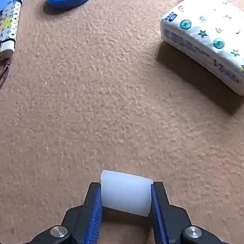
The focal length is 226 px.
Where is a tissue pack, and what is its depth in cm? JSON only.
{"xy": [219, 42], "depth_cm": 12.5}
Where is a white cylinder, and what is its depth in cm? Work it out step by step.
Pixel: (125, 194)
Endpoints: (121, 211), (129, 173)
Size in pixels = √((129 - 121)² + (211 - 173)²) = 39 px
Physical size ≈ 2.2 cm
Depth = focal length × physical size / size in pixels = 226 × 2.2 / 39 = 12.7 cm
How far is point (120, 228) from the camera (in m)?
0.126
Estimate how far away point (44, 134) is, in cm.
15.2
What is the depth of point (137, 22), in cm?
17.4
